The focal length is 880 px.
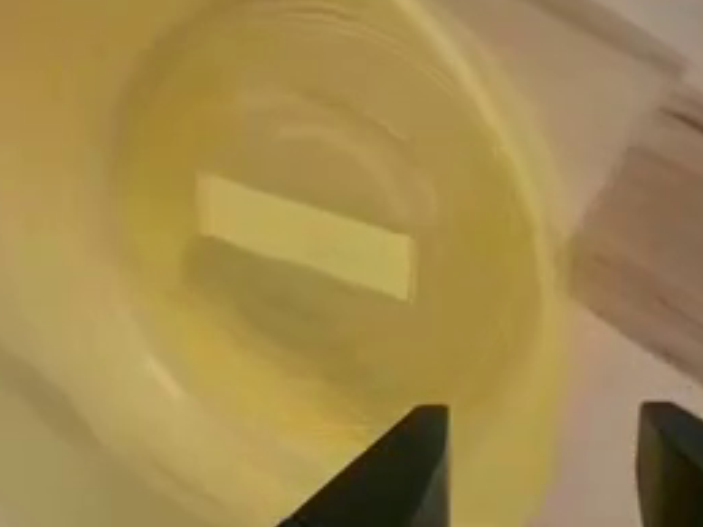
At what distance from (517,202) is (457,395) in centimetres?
3.9

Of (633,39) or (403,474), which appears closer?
(403,474)

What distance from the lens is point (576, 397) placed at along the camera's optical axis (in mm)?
154

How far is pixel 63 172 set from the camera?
186mm

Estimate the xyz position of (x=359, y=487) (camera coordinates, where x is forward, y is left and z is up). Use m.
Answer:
(0.081, -0.001, -0.021)

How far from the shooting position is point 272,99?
0.164 meters

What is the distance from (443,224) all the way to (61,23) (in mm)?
80

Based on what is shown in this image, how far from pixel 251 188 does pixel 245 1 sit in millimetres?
34

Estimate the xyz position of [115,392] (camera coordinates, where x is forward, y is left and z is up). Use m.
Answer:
(0.195, 0.049, -0.028)

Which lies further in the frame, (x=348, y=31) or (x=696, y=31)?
(x=348, y=31)

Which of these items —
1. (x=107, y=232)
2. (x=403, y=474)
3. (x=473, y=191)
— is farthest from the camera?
(x=107, y=232)

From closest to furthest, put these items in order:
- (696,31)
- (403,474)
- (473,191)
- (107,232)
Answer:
(403,474) → (696,31) → (473,191) → (107,232)

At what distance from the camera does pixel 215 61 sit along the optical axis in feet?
0.549

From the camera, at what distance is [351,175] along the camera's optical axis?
161mm

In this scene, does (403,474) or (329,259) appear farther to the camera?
(329,259)

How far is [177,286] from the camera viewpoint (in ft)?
0.611

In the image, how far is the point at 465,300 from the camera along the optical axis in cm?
15.8

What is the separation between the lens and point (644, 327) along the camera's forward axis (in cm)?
14.5

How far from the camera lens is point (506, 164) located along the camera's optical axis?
0.485 ft

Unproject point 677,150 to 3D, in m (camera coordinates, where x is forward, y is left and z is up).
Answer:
(0.135, -0.052, 0.018)

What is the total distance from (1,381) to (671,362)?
14.0 cm

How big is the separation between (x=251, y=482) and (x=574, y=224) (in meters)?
0.087

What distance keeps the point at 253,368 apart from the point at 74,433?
0.044 meters
